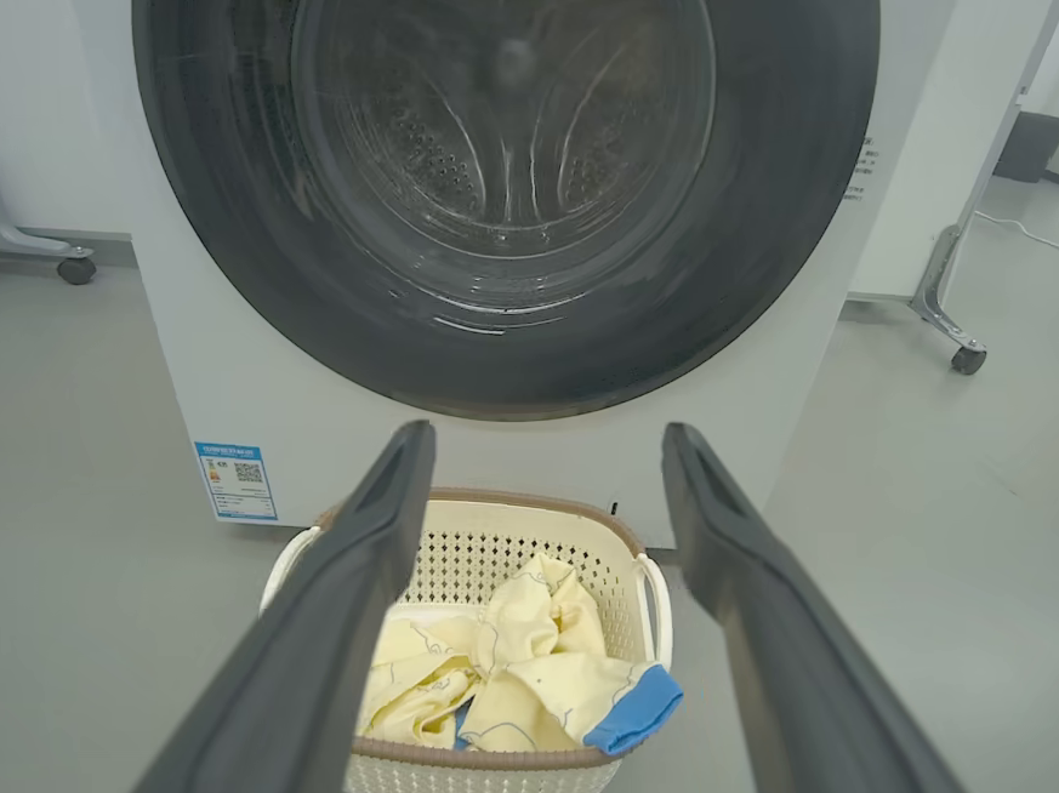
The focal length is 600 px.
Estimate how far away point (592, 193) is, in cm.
48.5
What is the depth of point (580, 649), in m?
0.477
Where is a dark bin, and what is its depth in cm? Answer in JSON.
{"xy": [1038, 131], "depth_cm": 276.1}
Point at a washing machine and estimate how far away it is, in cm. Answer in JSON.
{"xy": [500, 149], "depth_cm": 47.9}
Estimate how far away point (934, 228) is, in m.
1.185
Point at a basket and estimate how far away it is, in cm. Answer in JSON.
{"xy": [489, 531], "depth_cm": 56.9}
